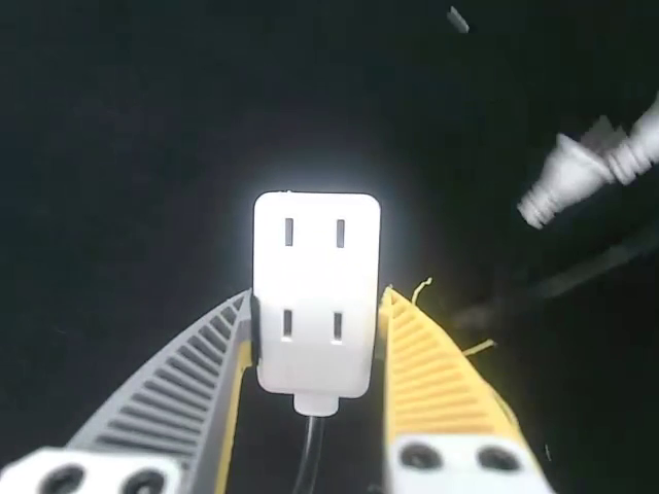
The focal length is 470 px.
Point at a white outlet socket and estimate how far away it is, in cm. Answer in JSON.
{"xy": [316, 258], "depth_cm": 12.3}
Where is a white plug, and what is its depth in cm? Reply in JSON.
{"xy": [577, 175], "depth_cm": 20.6}
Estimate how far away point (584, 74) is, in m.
0.192
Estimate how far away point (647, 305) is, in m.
0.227
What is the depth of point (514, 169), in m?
0.202
